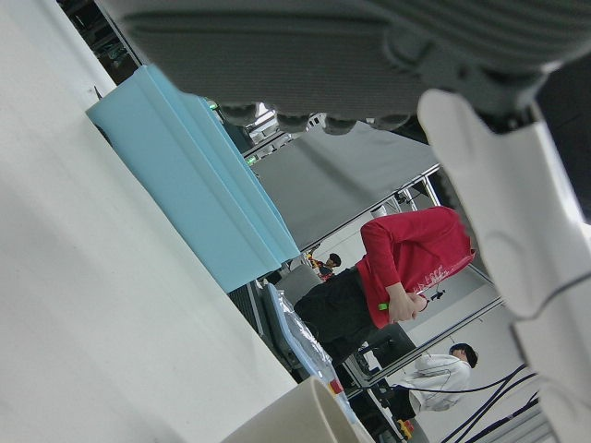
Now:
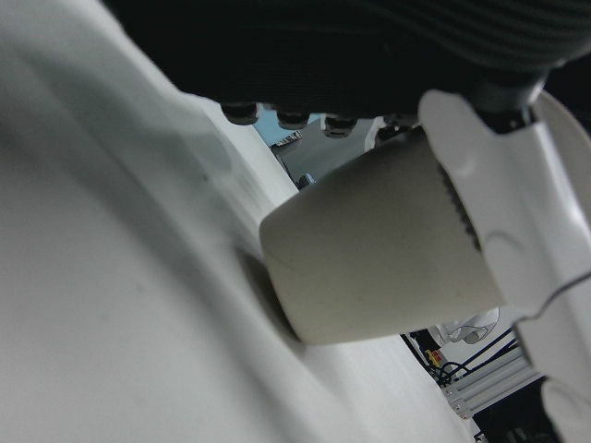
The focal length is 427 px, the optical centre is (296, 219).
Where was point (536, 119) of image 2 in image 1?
on the gripper
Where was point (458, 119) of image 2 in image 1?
moved
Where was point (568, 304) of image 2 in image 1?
moved
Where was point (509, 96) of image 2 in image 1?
on the gripper
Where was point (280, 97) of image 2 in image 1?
on the gripper
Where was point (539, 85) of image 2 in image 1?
on the gripper
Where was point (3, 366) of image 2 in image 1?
out of view
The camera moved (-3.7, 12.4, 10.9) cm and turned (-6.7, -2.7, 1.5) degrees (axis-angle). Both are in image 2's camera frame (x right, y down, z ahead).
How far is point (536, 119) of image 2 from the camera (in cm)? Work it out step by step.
Match in image 1: it moves with the camera, so can't triangulate
Depth ≈ 7.4 cm
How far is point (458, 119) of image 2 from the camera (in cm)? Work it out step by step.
Match in image 1: it moved, so can't triangulate
Depth ≈ 7.7 cm
